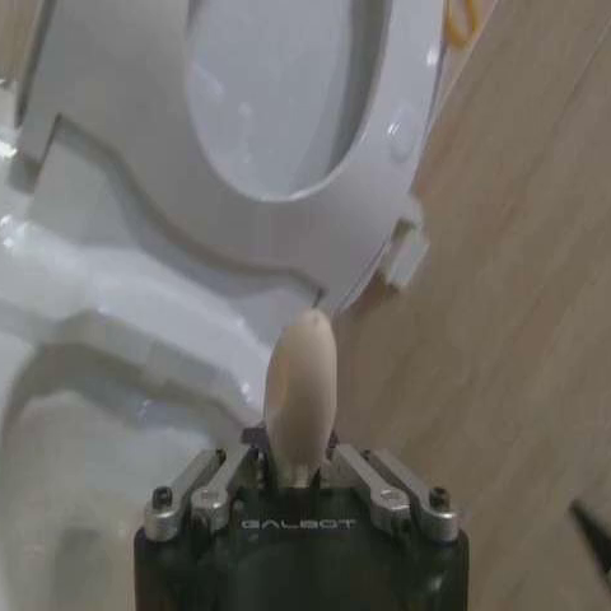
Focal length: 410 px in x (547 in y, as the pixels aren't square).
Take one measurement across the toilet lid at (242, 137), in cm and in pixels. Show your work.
Actual span ≈ 38.0 cm
Edges: (25, 112), (416, 157)
Apparent span = sqrt((416 - 25)^2 + (157 - 112)^2) = 394 px
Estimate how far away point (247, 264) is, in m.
0.480
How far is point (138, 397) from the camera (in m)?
0.479
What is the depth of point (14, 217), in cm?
38.2
